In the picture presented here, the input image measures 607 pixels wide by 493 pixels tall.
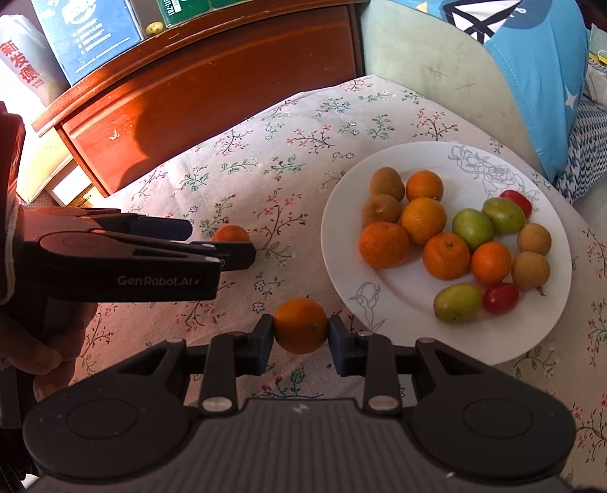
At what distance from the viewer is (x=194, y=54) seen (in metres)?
0.267

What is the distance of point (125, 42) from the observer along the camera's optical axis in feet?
0.873

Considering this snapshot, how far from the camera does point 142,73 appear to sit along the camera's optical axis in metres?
0.253

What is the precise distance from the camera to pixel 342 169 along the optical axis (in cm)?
25.8

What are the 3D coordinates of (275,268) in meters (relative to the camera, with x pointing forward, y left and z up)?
(0.214, 0.018, -0.010)

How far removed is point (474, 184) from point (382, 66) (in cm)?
26.2

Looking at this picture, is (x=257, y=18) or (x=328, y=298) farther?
(x=257, y=18)

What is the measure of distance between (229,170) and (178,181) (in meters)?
0.068

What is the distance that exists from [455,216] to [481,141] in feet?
0.450

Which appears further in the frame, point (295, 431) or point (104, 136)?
point (104, 136)

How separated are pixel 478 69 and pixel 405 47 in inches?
4.71

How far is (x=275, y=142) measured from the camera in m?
0.315

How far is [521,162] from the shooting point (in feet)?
0.681

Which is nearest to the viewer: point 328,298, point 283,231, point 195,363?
point 195,363

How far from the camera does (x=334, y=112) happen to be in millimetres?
323

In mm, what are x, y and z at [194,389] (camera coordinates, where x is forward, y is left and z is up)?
(162, 69, -88)

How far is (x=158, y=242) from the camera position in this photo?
127mm

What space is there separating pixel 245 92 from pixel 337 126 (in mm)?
145

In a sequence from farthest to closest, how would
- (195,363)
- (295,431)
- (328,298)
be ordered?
(328,298)
(195,363)
(295,431)

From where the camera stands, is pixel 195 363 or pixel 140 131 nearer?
pixel 195 363

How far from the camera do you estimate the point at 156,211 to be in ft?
0.954

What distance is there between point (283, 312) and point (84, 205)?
22.00 inches

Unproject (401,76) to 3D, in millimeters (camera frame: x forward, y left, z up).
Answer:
(322, -145, 252)
